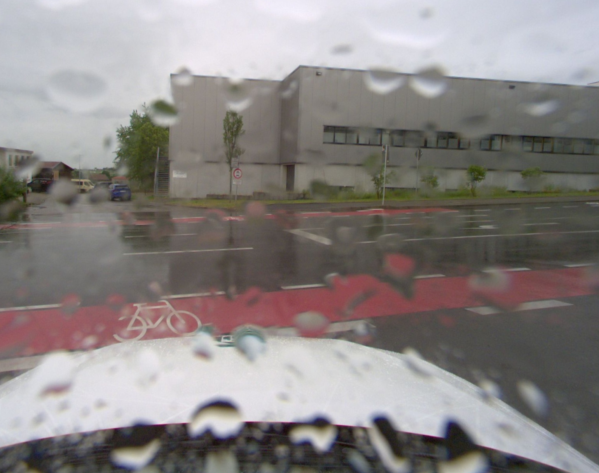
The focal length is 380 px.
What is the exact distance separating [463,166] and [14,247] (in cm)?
3449

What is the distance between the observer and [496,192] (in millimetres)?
30449

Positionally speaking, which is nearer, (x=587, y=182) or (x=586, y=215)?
(x=586, y=215)

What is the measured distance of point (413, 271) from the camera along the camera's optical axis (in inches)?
294

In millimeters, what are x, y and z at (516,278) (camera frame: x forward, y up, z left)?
(7353, -635, -3532)

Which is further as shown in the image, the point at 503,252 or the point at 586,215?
the point at 586,215

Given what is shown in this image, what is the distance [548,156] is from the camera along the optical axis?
120 feet

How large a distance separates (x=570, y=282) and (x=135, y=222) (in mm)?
12782

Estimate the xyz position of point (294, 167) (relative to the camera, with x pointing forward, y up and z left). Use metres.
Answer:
(30.45, 5.48, 0.60)

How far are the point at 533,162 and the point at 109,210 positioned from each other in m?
34.9

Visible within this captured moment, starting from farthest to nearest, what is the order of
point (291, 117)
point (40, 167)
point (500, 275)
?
point (40, 167), point (291, 117), point (500, 275)

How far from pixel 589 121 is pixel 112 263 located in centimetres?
4283

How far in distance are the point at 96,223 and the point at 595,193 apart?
3350 cm

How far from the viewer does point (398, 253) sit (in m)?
9.14

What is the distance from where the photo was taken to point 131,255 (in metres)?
7.74

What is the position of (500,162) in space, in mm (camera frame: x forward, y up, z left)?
(35303, 6415, -16373)

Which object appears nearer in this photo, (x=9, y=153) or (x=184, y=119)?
(x=184, y=119)

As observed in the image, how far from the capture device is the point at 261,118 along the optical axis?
3304cm

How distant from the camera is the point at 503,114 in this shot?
34606 millimetres

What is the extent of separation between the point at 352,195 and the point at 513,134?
17695mm

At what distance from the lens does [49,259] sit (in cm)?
707

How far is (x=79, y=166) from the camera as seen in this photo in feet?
169

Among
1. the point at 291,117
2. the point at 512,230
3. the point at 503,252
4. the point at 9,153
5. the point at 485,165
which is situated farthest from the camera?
the point at 9,153
